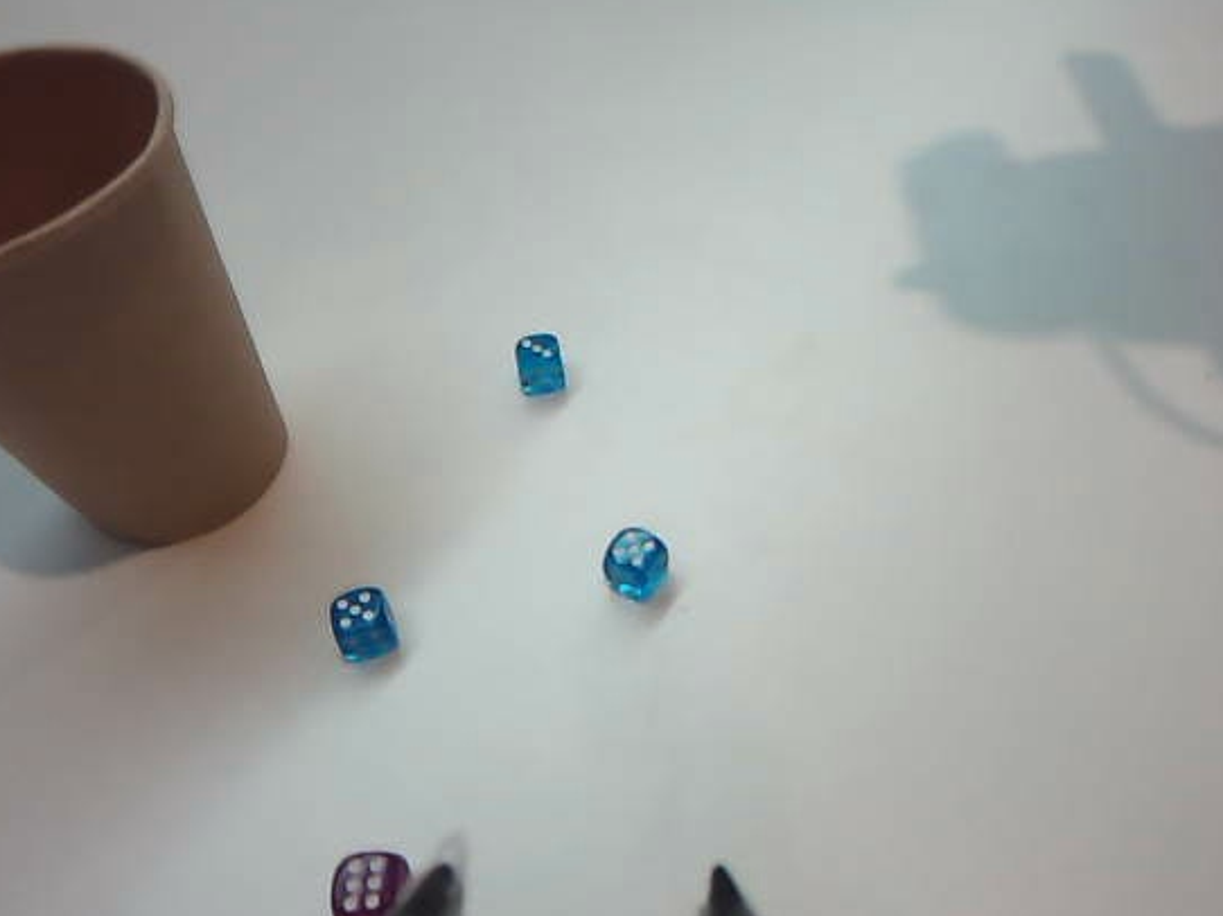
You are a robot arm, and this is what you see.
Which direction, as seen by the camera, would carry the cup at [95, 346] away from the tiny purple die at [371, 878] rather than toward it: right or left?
left
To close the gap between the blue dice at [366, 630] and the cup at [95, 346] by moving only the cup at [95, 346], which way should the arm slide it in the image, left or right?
right
